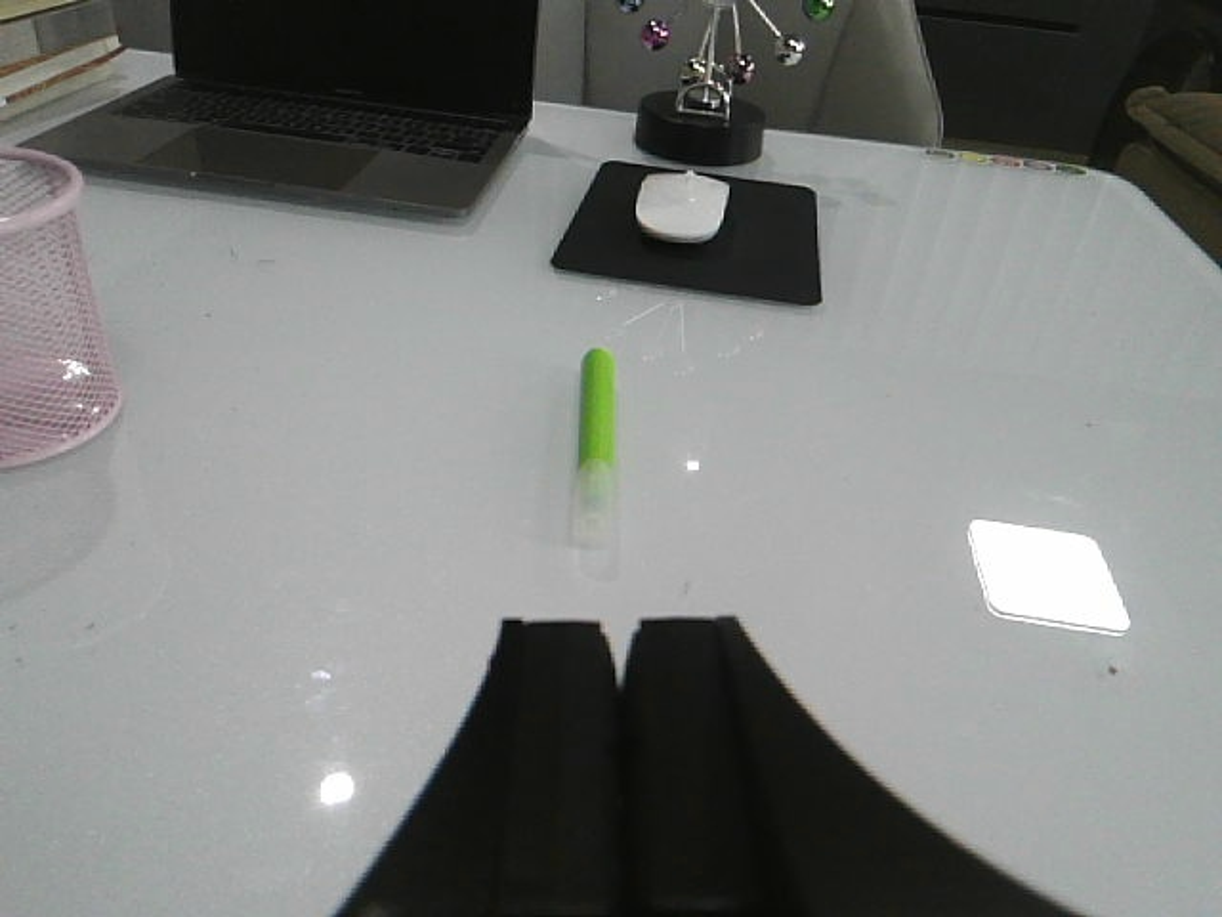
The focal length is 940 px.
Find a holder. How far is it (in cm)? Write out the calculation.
Pixel: (41, 304)
Edge pixels: (60, 159), (60, 453)
Apparent size = 453 - 159 = 294 px
True size ≈ 11.5 cm
Depth = focal length * true size / apparent size = 940 * 11.5 / 294 = 36.8 cm
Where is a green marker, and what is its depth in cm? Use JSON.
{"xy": [598, 432], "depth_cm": 40.2}
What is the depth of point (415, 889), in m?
0.072
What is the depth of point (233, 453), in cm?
38.9
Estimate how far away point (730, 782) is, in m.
0.089
